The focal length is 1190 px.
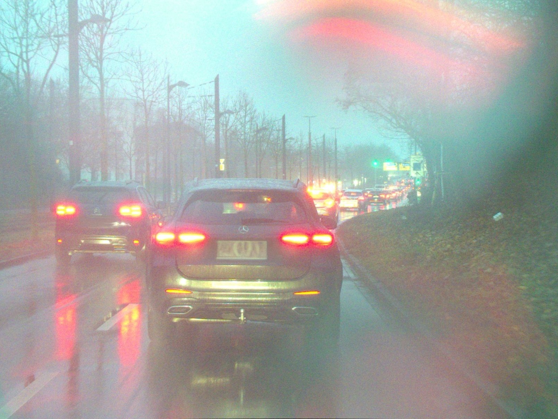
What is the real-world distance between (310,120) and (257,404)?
250cm

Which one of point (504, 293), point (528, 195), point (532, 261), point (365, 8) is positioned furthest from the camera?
point (365, 8)

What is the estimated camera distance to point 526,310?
1182cm

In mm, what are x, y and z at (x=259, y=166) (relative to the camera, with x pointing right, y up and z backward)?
(-174, 378, -10494)

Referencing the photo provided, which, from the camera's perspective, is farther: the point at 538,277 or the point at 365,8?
the point at 365,8

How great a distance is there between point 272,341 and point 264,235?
917 mm

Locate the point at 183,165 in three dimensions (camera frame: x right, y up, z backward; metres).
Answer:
(-0.84, 0.38, -10.51)

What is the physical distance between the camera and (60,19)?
3006cm

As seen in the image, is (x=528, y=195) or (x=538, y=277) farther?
(x=528, y=195)

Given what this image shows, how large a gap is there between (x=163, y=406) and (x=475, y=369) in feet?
8.93

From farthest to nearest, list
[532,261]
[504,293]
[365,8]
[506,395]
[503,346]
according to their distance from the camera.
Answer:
[365,8], [532,261], [504,293], [503,346], [506,395]

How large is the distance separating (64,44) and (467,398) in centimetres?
2312

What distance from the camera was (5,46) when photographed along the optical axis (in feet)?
95.3

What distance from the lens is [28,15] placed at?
30370 mm

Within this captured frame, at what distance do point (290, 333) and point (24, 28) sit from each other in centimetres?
2188

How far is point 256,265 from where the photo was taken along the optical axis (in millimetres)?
10513

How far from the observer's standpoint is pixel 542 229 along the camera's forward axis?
1805cm

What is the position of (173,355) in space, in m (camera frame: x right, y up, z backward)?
(-0.92, -1.27, -10.42)

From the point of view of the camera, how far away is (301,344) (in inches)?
411

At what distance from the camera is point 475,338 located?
35.3 feet

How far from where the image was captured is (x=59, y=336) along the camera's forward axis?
10.3 metres

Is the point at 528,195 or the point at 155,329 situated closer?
the point at 155,329

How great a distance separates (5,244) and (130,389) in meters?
18.0
